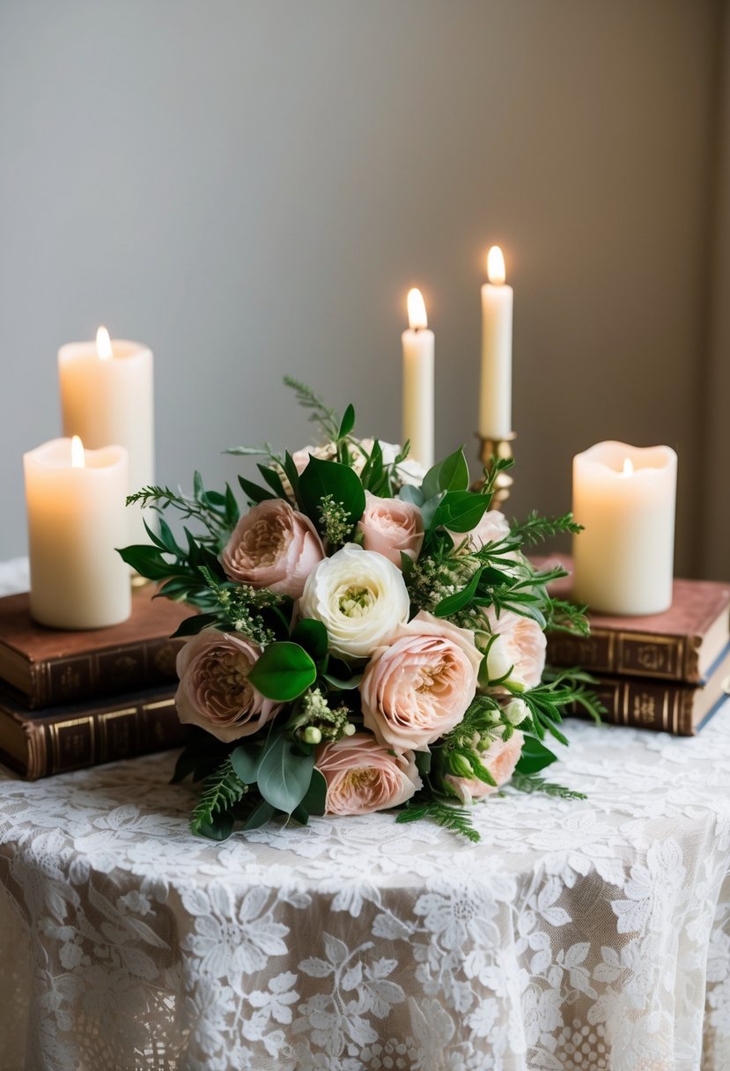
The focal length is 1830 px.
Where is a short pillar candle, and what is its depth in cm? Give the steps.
Position in the image: (76, 535)
Edges: (70, 439), (83, 628)
Apparent size = sqrt((83 - 70)^2 + (628 - 439)^2) = 189 px
Physical size: about 14.7 cm
Depth = focal length * physical size / apparent size = 1830 * 14.7 / 189 = 142.3 cm
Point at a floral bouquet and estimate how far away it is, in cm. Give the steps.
Position in the image: (358, 636)
Edges: (130, 501), (564, 739)
Apparent size = sqrt((564 - 130)^2 + (739 - 501)^2) = 495 px
Physical size: about 34.4 cm
Depth = focal length * physical size / apparent size = 1830 * 34.4 / 495 = 127.2 cm
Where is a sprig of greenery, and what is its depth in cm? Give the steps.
Position in the image: (441, 817)
Edges: (403, 808), (477, 832)
Apparent size = sqrt((477 - 403)^2 + (832 - 808)^2) = 78 px
Physical size: about 5.4 cm
Depth = focal length * physical size / apparent size = 1830 * 5.4 / 78 = 126.7 cm
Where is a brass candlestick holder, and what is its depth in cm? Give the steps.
Position in the image: (485, 461)
Edges: (495, 439), (497, 509)
Apparent size = sqrt((497 - 495)^2 + (509 - 439)^2) = 70 px
Physical size: about 5.9 cm
Depth = focal length * physical size / apparent size = 1830 * 5.9 / 70 = 154.2 cm
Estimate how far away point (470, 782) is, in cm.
128.8
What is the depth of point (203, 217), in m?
2.03
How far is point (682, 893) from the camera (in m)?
1.24
